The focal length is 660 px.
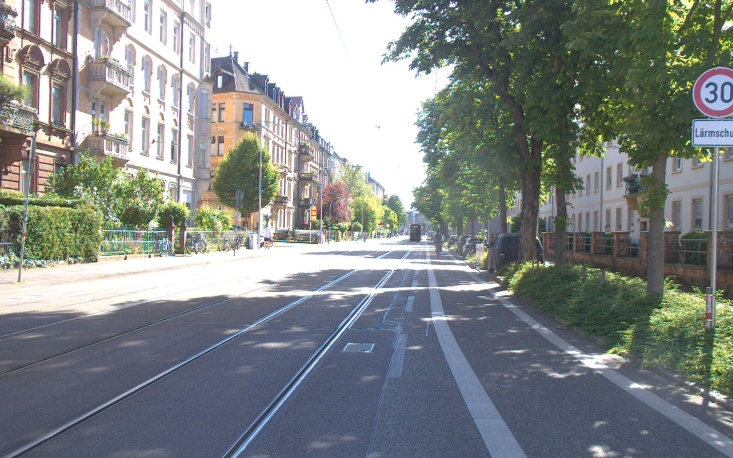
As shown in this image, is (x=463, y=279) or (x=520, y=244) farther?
(x=520, y=244)

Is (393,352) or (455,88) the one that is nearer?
(393,352)

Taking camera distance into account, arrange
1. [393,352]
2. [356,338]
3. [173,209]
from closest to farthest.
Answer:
[393,352] < [356,338] < [173,209]

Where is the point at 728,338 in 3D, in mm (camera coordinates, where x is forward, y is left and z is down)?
(7597, -4216, 1220)

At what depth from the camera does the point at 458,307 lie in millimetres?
13188

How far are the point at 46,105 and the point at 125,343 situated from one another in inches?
1088

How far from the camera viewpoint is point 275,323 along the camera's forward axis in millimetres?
10452

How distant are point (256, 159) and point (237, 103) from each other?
16363 millimetres

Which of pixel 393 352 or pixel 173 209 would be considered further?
pixel 173 209

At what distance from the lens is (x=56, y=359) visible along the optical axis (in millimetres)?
7402

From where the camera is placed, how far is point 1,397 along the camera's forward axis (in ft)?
19.1

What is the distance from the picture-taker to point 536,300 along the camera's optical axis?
1466cm

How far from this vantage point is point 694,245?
20.0 meters

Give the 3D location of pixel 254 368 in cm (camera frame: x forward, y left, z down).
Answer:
(713, 121, 143)

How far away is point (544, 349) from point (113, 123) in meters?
35.4

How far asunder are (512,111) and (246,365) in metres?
17.0

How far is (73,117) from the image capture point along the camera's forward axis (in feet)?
114

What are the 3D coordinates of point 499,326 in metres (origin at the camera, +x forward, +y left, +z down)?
(10.62, -2.15, 1.51)

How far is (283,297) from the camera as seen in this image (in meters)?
14.3

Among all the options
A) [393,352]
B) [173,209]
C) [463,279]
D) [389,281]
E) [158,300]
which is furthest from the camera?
[173,209]

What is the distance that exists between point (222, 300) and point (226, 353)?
556cm

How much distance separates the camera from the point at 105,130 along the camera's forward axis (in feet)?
117

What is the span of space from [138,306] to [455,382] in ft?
24.9
